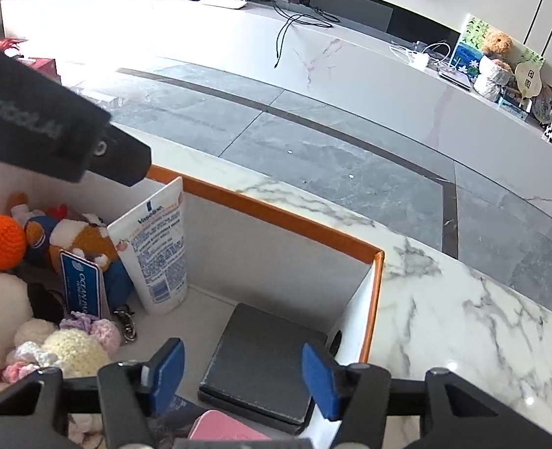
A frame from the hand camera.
pixel 454,95 camera distance: 1.32 metres
lens-to-tube distance: 0.24 metres
camera depth of pixel 324,10: 1.55 metres
the box near 259,245 depth: 0.25 metres
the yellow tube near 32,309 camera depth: yellow tube not visible
